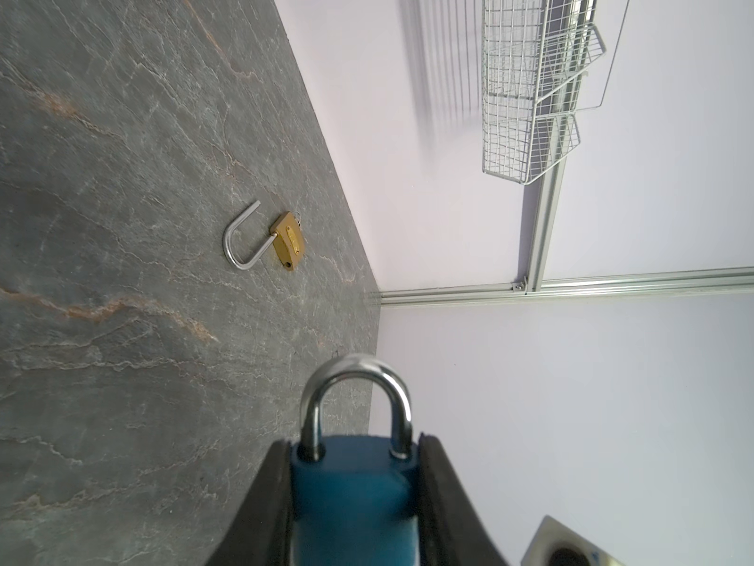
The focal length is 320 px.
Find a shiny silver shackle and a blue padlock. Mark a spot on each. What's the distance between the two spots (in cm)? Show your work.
Shiny silver shackle: pixel (362, 366), depth ≈ 9.1 cm
Blue padlock: pixel (353, 474), depth ≈ 7.8 cm
Gap in the image plane ≈ 2.1 cm
Depth gap = 9.1 - 7.8 = 1.3 cm
Distance = sqrt(gap in the image plane^2 + depth gap^2) = sqrt(2.1^2 + 1.3^2) = 2.5 cm
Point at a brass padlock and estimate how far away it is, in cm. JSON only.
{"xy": [287, 228], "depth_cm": 39.2}
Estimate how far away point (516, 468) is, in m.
0.63
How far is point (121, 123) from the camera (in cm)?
21.8
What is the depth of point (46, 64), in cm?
17.9
